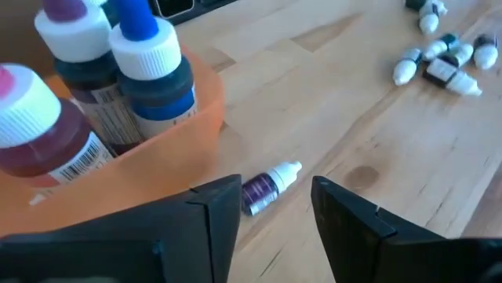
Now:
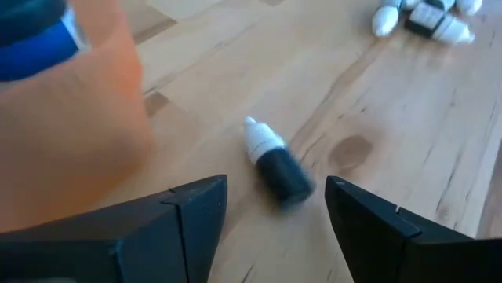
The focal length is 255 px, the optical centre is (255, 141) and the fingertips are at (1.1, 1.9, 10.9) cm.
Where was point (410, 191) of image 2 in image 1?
[405, 212]
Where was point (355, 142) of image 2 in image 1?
[366, 170]
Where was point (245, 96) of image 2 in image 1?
[284, 127]
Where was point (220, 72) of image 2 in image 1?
[266, 107]
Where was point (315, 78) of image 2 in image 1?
[340, 116]
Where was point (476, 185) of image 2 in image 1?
[461, 212]
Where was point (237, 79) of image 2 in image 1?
[278, 113]
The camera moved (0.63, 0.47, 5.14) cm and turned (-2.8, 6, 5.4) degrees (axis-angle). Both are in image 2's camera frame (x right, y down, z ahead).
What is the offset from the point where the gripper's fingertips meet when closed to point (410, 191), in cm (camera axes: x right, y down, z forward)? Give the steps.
Same point in image 1: (405, 212)
Lens distortion: small
Without the rotation = (405, 212) rotated by (2.8, -6, -5.4) degrees = (375, 183)
Disparity in x = 375 - 410 = -35 px
Pixels from centre = 375 - 255 = 120 px
Depth = (focal length * move right - pixels from centre * move ahead) / disparity = (255 * 0.63 - 120 * 5.14) / (-35) = (160.65 - 616.8) / (-35) = -456.15 / (-35) = 13.0 cm
Right of the camera = (x - centre x) * depth / focal length = (410 - 255) * 13.0 / 255 = 7.9 cm
Down from the camera = (y - centre y) * depth / focal length = (191 - 141) * 13.0 / 255 = 2.5 cm
From the fingertips = (right, down, depth) - fingertips = (7.9, 2.5, 13.0) - (1.1, 1.9, 10.9) = (6.8, 0.6, 2.1) cm
Between the fingers? no
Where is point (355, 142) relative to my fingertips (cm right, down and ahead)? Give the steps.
Same point in image 1: (366, 170)
Lens distortion: small
Without the rotation = (366, 170) rotated by (2.8, -6, -5.4) degrees = (337, 148)
Disparity in x = 337 - 355 = -18 px
Pixels from centre = 337 - 255 = 82 px
Depth = (focal length * move right - pixels from centre * move ahead) / disparity = (255 * 0.63 - 82 * 5.14) / (-18) = (160.65 - 421.48) / (-18) = -260.83 / (-18) = 14.5 cm
Right of the camera = (x - centre x) * depth / focal length = (355 - 255) * 14.5 / 255 = 5.7 cm
Down from the camera = (y - centre y) * depth / focal length = (142 - 141) * 14.5 / 255 = 0.1 cm
From the fingertips = (right, down, depth) - fingertips = (5.7, 0.1, 14.5) - (1.1, 1.9, 10.9) = (4.6, -1.8, 3.6) cm
Between the fingers? no
